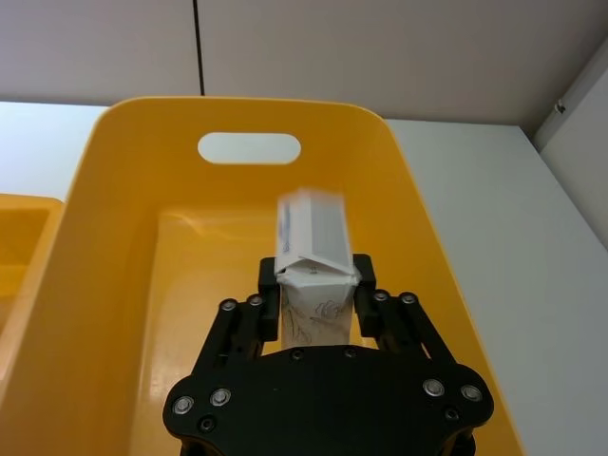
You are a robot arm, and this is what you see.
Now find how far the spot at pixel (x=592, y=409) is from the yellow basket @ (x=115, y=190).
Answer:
Roughly 38 cm
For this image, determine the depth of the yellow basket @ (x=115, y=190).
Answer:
Roughly 25 cm
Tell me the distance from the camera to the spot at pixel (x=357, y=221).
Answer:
Roughly 32 cm
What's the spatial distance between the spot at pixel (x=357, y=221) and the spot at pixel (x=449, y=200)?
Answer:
Roughly 12 cm
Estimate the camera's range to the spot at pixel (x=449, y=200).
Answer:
Roughly 38 cm
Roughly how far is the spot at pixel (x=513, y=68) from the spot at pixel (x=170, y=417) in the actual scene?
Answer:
Roughly 43 cm
